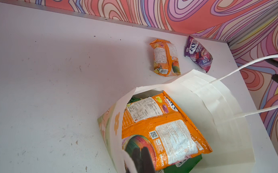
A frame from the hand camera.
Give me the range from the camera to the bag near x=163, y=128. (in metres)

0.232

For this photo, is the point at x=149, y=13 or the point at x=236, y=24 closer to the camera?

point at x=149, y=13

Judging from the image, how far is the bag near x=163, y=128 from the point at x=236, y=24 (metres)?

0.782

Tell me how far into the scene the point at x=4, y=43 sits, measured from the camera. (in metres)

0.370

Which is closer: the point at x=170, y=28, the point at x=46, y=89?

point at x=46, y=89

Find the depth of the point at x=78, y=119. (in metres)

0.372

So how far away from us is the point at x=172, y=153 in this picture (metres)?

0.214

